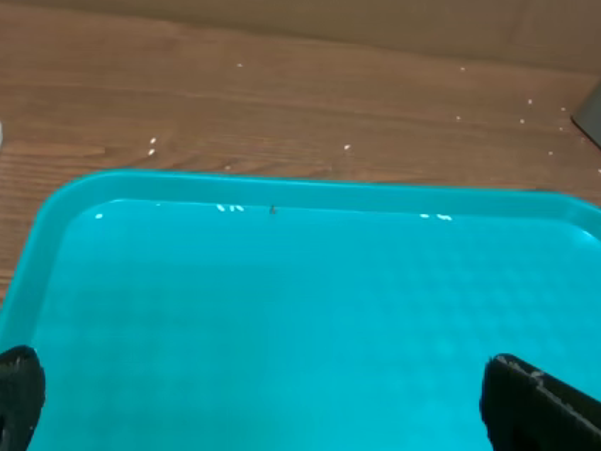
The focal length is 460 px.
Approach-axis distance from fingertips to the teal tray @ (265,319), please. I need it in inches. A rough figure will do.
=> It's 5 in.
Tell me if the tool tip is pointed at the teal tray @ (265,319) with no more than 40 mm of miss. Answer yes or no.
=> No
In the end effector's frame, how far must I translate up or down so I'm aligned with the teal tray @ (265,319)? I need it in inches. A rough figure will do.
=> The gripper should go 4 in down.
